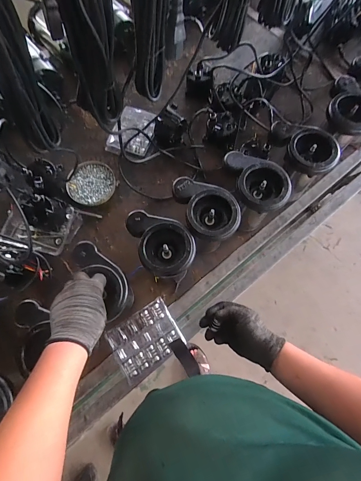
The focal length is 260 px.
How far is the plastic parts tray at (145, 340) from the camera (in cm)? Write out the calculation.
Edges: (115, 360), (174, 320)
True size ≈ 17.7 cm
Size in pixels = √((174 - 115)² + (360 - 320)²) = 71 px
Depth = focal length · true size / size in pixels = 260 · 17.7 / 71 = 64.8 cm
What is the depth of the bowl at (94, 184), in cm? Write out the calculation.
Edges: (66, 184), (116, 184)
True size ≈ 15.4 cm
Size in pixels = 116 - 66 = 50 px
Depth = focal length · true size / size in pixels = 260 · 15.4 / 50 = 80.1 cm
